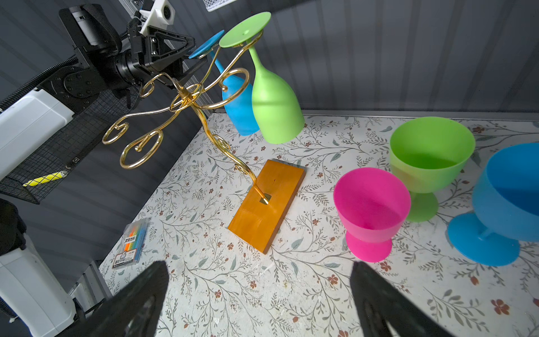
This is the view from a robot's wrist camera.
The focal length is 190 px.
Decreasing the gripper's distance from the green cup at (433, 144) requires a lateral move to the right.
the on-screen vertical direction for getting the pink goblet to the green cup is up
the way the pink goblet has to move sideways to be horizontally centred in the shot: left.
